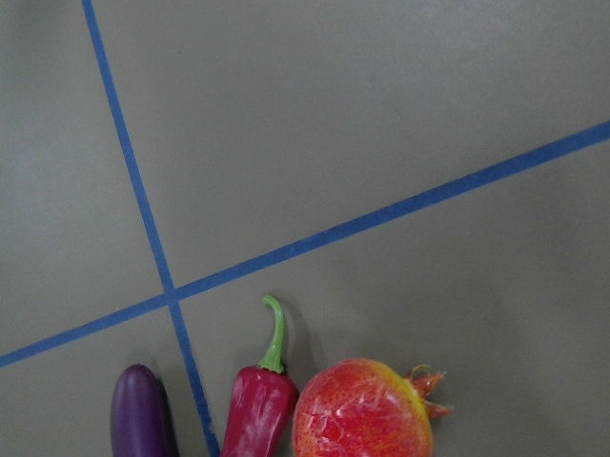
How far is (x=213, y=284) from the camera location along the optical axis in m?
0.330

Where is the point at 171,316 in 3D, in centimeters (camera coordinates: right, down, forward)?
(-10.4, 7.0, 34.2)

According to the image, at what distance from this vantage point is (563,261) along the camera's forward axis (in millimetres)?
255

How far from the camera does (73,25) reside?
394mm

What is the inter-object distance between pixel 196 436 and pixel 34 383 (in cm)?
16.8

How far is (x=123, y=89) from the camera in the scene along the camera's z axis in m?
0.370

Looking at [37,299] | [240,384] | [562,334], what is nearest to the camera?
[562,334]

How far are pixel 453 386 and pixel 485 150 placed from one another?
0.147 m

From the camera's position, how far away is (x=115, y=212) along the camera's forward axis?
1.199ft

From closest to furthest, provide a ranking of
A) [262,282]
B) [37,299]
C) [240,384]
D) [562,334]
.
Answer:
[562,334], [240,384], [262,282], [37,299]

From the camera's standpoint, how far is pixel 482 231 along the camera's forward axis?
0.887 feet

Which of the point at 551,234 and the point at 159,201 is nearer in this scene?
the point at 551,234

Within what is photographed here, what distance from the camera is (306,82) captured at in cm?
31.5

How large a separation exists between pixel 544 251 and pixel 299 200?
15.8 cm

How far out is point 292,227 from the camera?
312mm

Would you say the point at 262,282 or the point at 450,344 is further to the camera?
the point at 262,282

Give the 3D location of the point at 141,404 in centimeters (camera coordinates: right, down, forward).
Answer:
(-11.7, 12.7, 31.4)

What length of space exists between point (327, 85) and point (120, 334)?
0.836ft

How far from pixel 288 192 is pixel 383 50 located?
11.7 centimetres

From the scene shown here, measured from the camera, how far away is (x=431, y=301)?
27.8 cm

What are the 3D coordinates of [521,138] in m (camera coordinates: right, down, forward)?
(0.131, -0.054, 0.266)

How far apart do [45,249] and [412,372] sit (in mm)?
327

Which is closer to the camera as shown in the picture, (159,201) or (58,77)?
(159,201)
